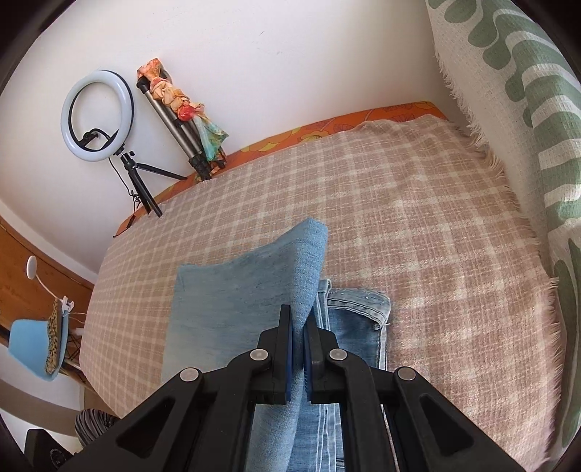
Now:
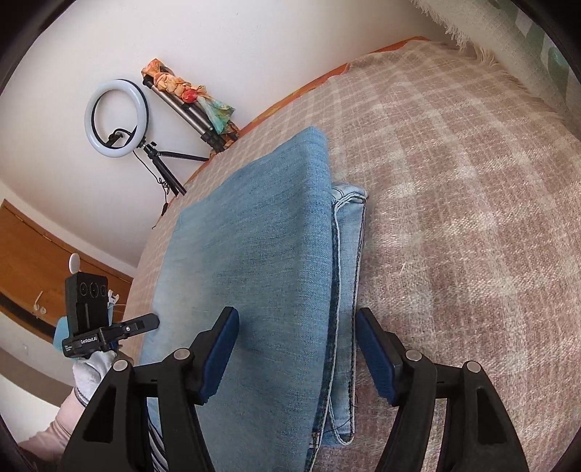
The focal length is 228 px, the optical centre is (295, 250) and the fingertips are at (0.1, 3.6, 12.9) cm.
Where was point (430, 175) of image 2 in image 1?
[436, 292]
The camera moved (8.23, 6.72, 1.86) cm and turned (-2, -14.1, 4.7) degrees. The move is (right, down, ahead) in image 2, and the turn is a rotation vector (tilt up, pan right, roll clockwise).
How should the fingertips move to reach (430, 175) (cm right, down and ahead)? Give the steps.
In image 1: (436, 292)
Lens distortion: too large to triangulate
Depth by eye ≈ 11.6 cm
Right of the camera ≈ 8.3 cm
Down from the camera ≈ -4.6 cm
Offset = (right, down, depth) - fingertips = (8.3, -4.6, 11.6) - (0.1, 3.6, 12.9) = (8.2, -8.2, -1.3) cm
Would closing now pinch that exact spot? no
